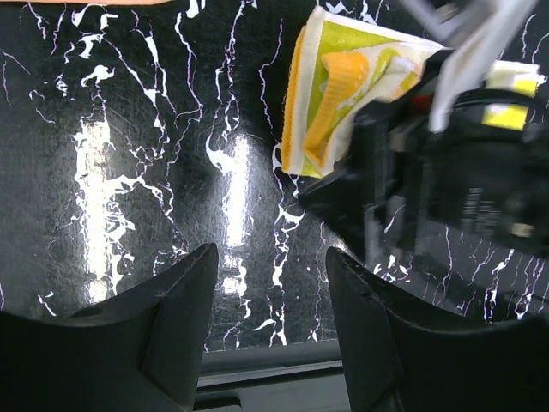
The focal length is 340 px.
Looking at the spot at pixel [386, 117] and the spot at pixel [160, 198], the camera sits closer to the spot at pixel [386, 117].
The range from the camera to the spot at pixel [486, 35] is 0.142 m.
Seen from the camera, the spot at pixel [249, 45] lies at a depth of 0.251 m.
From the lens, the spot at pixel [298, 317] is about 0.327 m away.
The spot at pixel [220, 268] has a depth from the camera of 0.290 m.
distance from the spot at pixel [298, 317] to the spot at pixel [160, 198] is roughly 0.173 m
